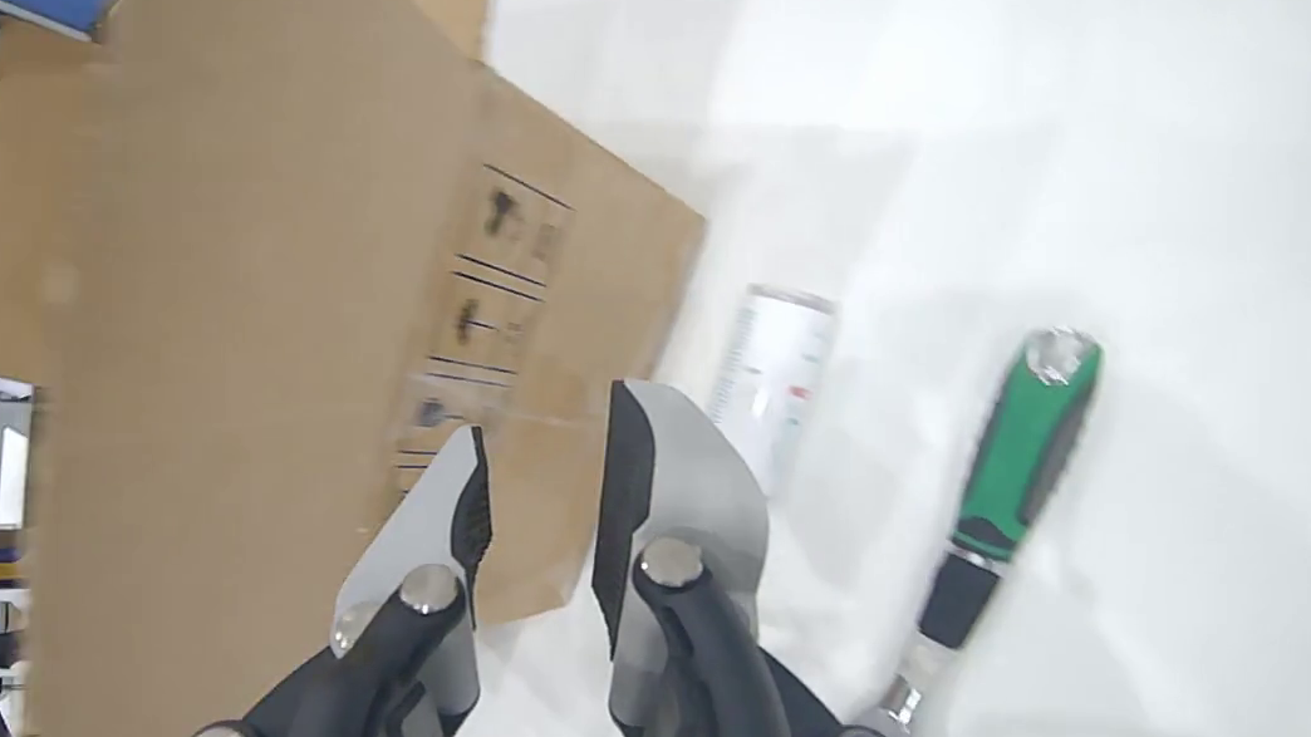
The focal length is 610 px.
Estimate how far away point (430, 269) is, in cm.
20.8
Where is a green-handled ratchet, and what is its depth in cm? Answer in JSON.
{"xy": [1019, 441], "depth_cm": 21.1}
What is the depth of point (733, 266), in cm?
31.3
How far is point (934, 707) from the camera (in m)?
0.240
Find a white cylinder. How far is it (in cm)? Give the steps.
Position in the image: (777, 367)
Edge pixels: (720, 371), (809, 402)
Apparent size = sqrt((809 - 720)^2 + (402 - 371)^2) = 94 px
Physical size: about 4.1 cm
Distance from the camera = focal length * physical size / apparent size = 610 * 4.1 / 94 = 26.6 cm
